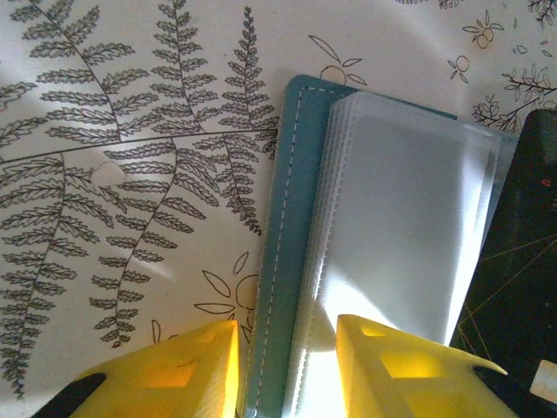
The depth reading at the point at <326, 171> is 92 millimeters.
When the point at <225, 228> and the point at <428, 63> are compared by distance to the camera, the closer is the point at <225, 228>.
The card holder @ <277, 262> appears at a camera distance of 95 millimeters.
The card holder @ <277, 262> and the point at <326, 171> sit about 29 millimeters from each other.
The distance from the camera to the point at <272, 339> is 97 millimeters.
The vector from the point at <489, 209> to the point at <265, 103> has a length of 81 millimeters.
